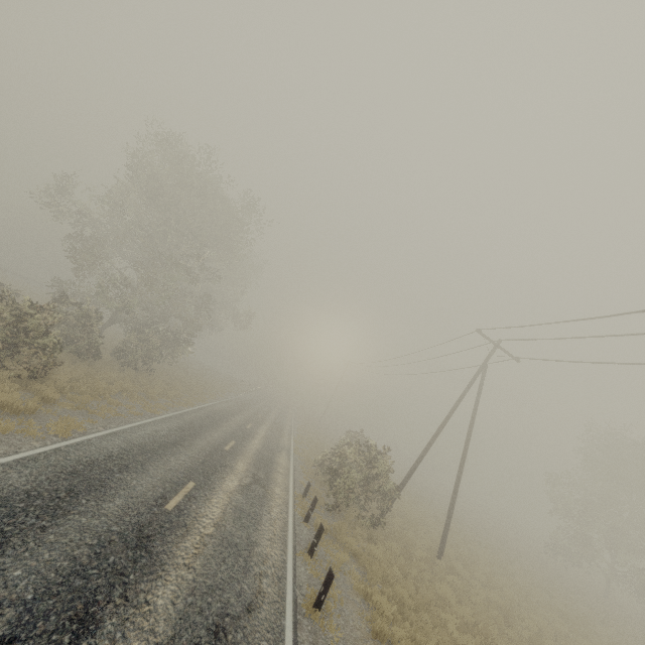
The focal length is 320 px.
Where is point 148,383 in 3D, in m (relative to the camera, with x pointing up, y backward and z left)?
(-3.97, -20.98, 11.31)

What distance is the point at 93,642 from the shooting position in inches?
174

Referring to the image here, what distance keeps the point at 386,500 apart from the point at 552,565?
93.4 feet

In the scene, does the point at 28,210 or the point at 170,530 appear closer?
the point at 170,530

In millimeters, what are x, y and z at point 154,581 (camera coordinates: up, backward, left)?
(-4775, -5957, 3100)

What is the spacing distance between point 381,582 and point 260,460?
817 centimetres

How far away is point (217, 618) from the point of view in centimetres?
589

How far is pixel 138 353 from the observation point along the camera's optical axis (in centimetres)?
2238

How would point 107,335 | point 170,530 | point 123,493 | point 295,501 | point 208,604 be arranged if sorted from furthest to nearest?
point 107,335 → point 295,501 → point 123,493 → point 170,530 → point 208,604

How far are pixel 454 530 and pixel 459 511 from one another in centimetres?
1347

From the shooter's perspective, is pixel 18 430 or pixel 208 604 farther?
pixel 18 430

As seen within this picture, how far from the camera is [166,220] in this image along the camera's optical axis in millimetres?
23922

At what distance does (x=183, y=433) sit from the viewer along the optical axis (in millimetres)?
14969

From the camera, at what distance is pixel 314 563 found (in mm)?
10000

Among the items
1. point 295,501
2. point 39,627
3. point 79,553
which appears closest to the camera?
point 39,627

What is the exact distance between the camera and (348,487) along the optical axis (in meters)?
14.9

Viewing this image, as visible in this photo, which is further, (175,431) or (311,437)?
(311,437)

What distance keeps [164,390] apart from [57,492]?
15238 mm

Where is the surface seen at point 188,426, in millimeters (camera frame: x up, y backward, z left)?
(-5327, -16469, 6819)

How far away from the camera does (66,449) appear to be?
8930 millimetres

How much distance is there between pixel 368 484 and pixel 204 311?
64.5ft

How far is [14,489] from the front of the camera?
6527mm
